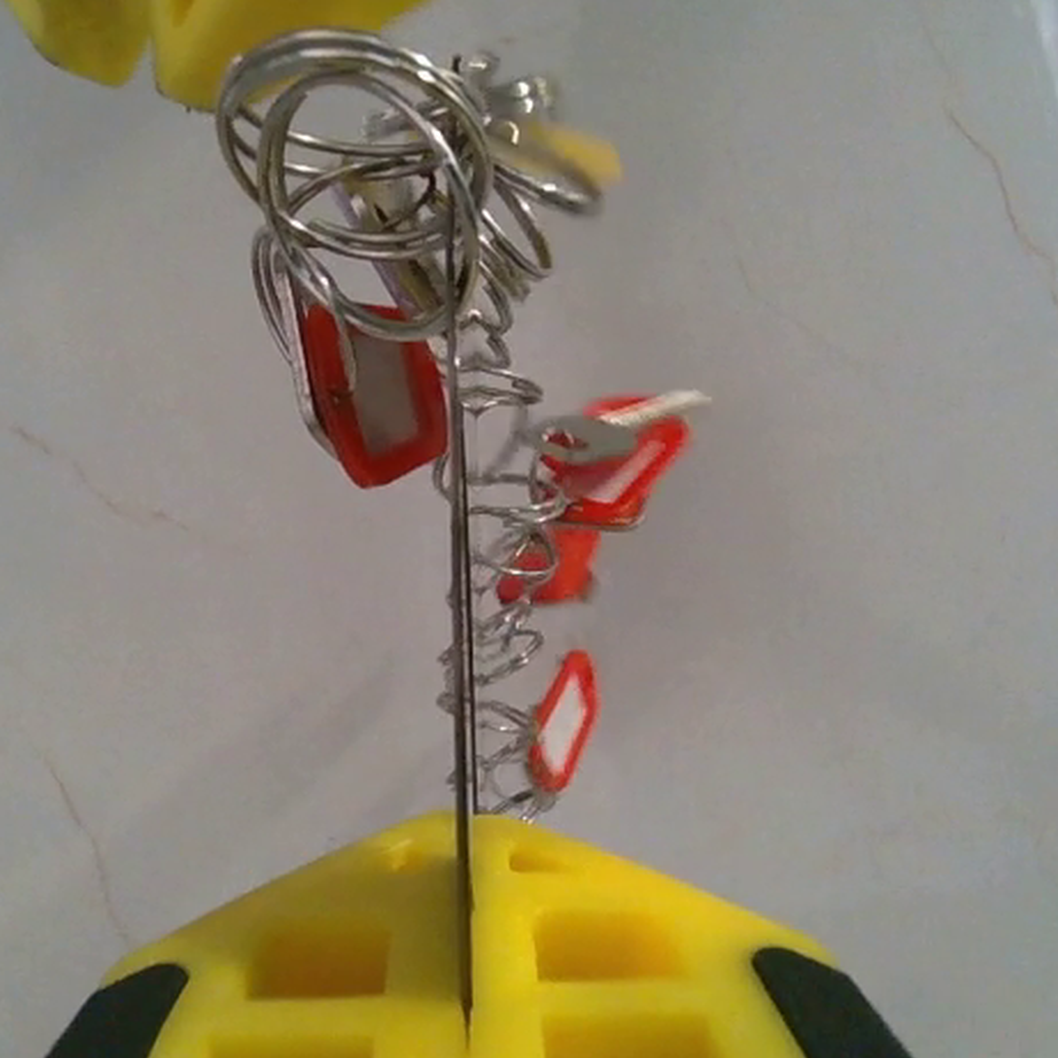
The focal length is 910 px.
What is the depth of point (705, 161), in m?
0.253
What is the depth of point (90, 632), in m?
0.324
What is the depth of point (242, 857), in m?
0.315
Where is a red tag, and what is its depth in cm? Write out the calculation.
Position in the image: (570, 708)
Edge pixels: (539, 784), (589, 658)
Span in the image = √((589 − 539)² + (784 − 658)²) = 136 px
Physical span ≈ 4.2 cm
Distance from the camera = focal length × physical span ÷ span in the image = 910 × 4.2 ÷ 136 = 28.1 cm
